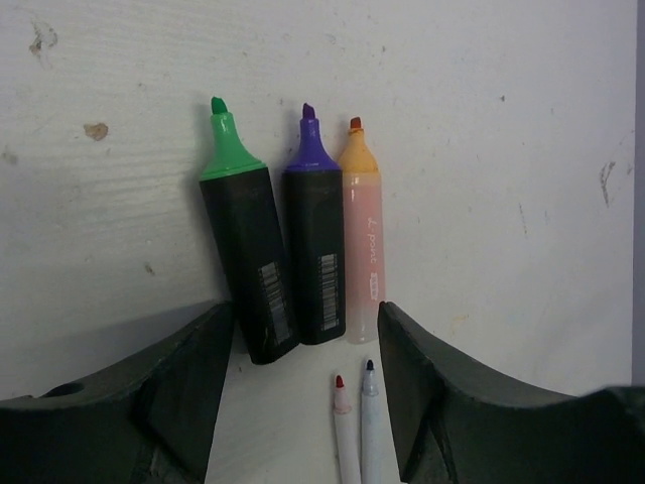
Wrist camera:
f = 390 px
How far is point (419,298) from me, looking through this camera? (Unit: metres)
0.224 metres.
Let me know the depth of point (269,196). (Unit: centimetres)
14.5 centimetres.
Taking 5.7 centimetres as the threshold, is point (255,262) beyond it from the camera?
Yes.
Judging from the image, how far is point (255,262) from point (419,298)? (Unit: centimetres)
11.6 centimetres.
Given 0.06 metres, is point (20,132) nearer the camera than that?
No.
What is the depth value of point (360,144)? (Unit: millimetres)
178 millimetres.
